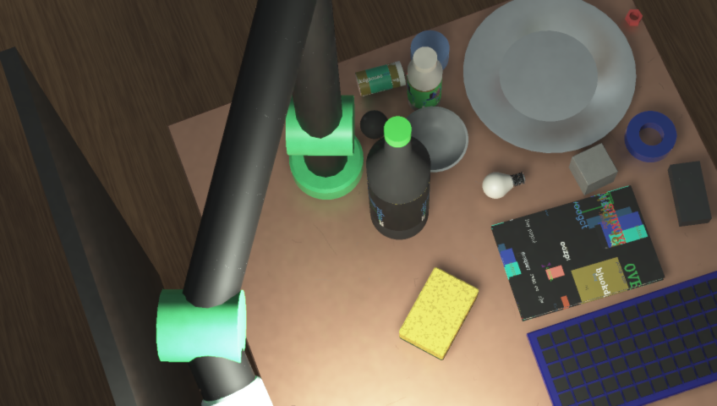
Q: i need the depth for the bulb at (501, 183)
Answer in m. Answer in a sentence.
A: The camera sees the bulb at (501, 183) at a depth of 1.85 metres.
Q: Find the depth of pixel (446, 329). Answer in m. Answer in a sentence.
A: Measured from the camera, pixel (446, 329) is 1.79 metres away.
Q: Does the plate at (550, 74) lie beyond 1 metre of the camera? Yes or no?
A: Yes
